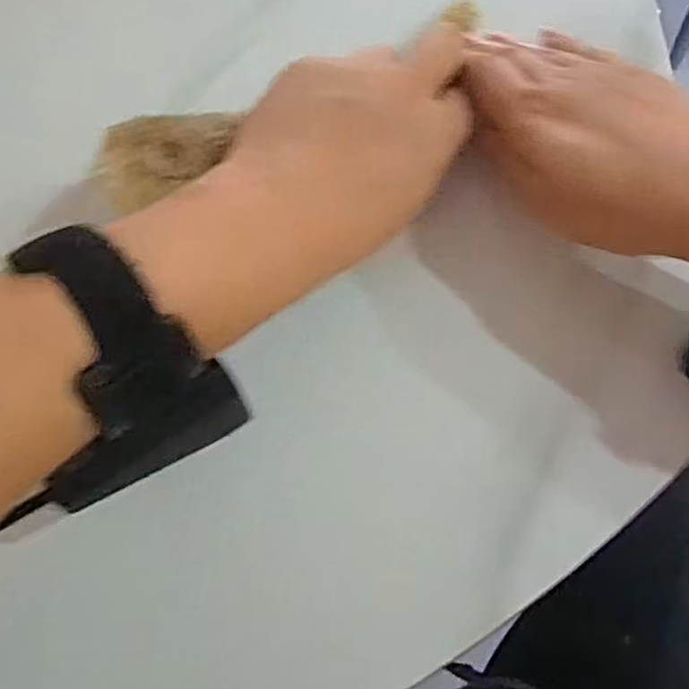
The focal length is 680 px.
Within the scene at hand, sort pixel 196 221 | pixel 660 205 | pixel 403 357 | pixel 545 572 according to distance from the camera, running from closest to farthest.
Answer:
pixel 660 205 < pixel 196 221 < pixel 545 572 < pixel 403 357

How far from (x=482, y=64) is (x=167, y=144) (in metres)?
0.143

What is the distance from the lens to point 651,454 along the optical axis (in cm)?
28.9

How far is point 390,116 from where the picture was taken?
27.7 centimetres

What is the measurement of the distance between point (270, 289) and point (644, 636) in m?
0.400

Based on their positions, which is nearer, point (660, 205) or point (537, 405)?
point (660, 205)

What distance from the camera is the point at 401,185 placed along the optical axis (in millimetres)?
281

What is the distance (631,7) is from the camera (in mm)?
335

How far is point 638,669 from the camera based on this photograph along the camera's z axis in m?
0.482

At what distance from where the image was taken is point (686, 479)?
54.7 centimetres

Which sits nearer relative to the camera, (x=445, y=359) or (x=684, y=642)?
(x=445, y=359)

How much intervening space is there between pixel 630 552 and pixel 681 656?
0.079 m

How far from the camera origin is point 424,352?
0.317 meters

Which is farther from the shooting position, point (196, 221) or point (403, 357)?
point (403, 357)

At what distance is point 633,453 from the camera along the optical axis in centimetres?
29.1

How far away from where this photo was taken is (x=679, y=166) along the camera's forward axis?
0.220m

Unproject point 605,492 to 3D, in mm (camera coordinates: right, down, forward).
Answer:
(112, 63, 289)

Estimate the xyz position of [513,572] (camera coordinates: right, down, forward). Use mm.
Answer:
(72, 93, 292)

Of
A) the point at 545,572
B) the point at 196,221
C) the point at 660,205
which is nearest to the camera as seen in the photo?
the point at 660,205

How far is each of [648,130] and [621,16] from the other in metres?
0.149

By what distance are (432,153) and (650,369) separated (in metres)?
0.139

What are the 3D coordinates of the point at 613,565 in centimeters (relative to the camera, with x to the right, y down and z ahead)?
(19.8, 16.0, 49.9)

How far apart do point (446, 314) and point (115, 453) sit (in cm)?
14.2
